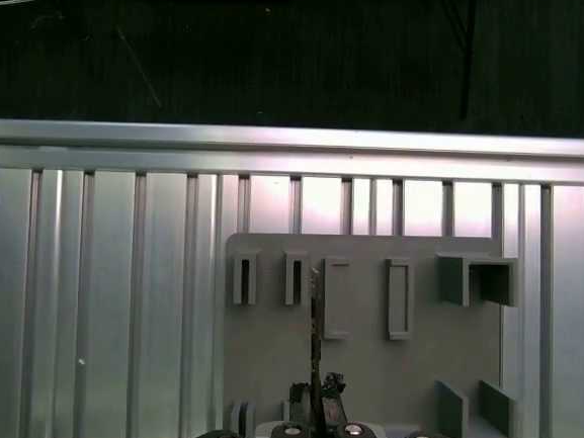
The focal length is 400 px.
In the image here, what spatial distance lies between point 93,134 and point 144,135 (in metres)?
0.039

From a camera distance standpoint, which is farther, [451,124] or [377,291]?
[451,124]

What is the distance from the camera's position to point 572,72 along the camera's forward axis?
3.781 feet

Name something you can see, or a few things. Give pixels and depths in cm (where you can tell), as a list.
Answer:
- ram [314,319]
- grey holder plate [370,389]: 29.6 cm

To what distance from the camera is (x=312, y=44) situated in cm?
112.8

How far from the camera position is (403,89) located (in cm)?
112.5

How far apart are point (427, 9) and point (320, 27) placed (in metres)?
0.313

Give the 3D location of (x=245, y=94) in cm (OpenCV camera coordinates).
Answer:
(-12.8, -34.0, 110.7)

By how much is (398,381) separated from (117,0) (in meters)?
1.236

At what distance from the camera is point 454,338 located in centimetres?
30.1

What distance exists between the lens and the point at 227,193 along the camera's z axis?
309 mm

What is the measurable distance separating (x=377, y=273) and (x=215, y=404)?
0.515 feet

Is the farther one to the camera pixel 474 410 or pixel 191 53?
pixel 191 53

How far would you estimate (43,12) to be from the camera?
1106 millimetres

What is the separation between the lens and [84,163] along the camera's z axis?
30.6 centimetres

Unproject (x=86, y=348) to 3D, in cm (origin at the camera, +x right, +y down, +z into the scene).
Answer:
(-15.5, 9.8, 29.6)

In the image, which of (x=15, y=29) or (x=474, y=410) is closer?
(x=474, y=410)

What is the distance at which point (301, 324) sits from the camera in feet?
0.976
